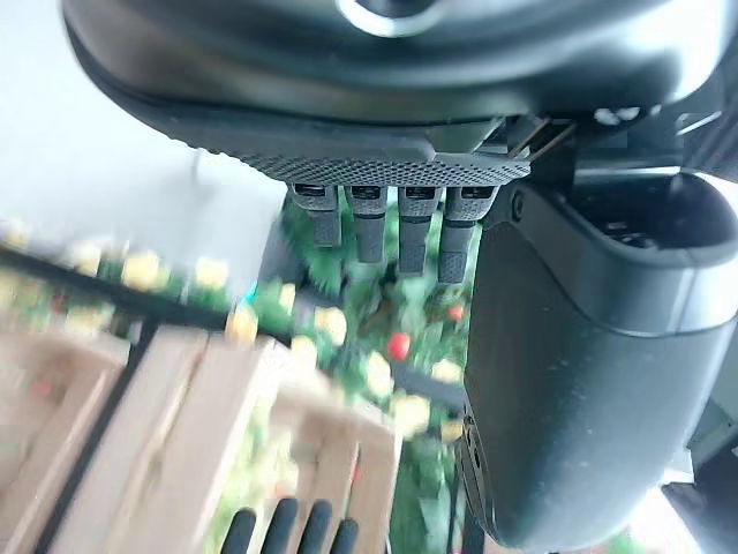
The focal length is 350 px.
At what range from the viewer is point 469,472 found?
4.13 inches

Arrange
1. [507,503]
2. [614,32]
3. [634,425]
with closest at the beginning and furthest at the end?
[614,32]
[634,425]
[507,503]

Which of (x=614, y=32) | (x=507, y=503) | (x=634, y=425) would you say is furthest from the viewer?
(x=507, y=503)

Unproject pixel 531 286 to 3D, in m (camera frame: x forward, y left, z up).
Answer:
(0.065, -0.027, 0.001)

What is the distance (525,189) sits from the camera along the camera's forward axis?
64 millimetres

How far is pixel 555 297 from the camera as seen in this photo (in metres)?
0.059

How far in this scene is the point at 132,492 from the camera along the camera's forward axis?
26.5 cm

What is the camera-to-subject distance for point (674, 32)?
40mm

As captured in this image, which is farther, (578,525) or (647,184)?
(578,525)

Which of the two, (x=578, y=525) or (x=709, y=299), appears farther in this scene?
(x=578, y=525)

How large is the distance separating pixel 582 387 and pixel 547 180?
36mm

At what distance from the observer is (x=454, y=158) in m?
0.073

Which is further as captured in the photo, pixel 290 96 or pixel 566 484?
pixel 566 484

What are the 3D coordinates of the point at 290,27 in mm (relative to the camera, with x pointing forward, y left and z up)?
(42, 12, 31)

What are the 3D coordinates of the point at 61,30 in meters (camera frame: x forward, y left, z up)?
(0.849, 0.811, 0.644)

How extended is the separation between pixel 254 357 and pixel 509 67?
294mm

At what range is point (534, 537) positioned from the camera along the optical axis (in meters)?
0.082

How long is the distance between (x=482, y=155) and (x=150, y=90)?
0.058 m

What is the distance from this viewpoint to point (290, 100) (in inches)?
1.95

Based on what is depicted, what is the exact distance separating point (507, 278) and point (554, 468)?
39mm

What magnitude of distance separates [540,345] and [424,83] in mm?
47

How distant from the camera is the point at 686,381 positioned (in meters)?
0.056

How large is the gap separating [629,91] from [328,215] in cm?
11.3
